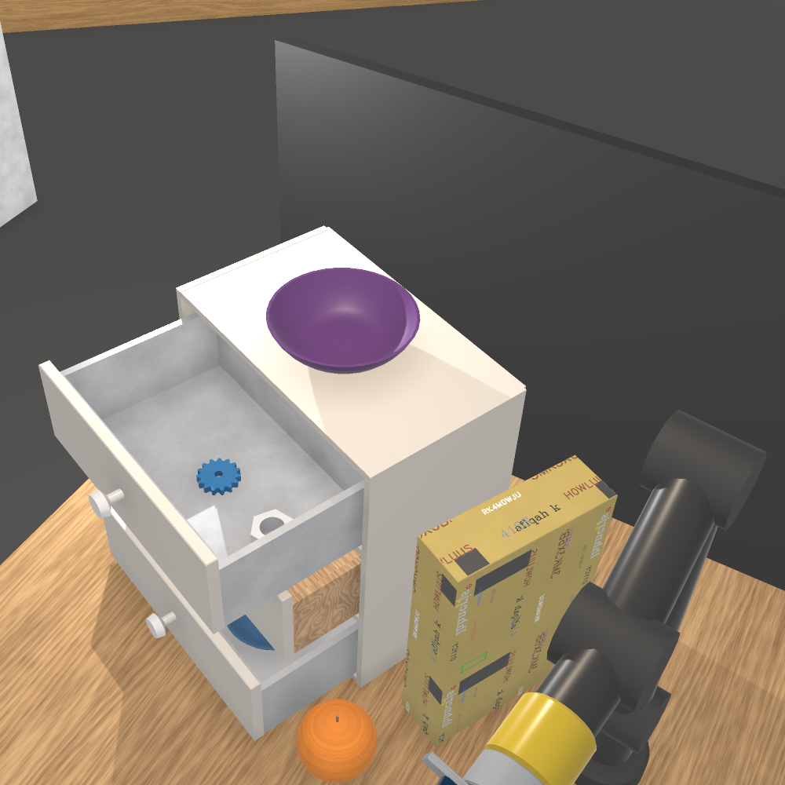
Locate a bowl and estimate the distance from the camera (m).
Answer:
[342,319], 1.156 m

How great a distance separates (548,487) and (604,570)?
0.341 m

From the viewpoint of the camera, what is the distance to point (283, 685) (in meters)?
1.161

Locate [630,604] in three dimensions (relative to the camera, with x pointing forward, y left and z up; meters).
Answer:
(0.819, -0.173, -0.154)

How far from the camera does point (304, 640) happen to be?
3.716 ft

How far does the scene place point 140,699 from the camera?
122.7 centimetres

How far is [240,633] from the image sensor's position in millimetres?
1264

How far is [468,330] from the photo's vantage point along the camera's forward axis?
162.8 cm

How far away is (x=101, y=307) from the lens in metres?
2.858

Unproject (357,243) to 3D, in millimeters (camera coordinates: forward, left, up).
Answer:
(1631, 50, 215)

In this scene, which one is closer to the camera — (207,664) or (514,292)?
(207,664)

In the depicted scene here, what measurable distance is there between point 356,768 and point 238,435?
35.9cm

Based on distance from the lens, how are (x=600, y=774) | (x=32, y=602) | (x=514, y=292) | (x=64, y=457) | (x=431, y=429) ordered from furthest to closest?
(x=64, y=457), (x=514, y=292), (x=32, y=602), (x=600, y=774), (x=431, y=429)

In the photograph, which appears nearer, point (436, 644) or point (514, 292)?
point (436, 644)

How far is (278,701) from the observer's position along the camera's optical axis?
1173 mm

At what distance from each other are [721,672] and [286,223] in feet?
2.862

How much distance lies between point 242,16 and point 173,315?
165.7 cm

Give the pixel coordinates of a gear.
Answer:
[222,482]

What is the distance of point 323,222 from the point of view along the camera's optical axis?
1639 millimetres
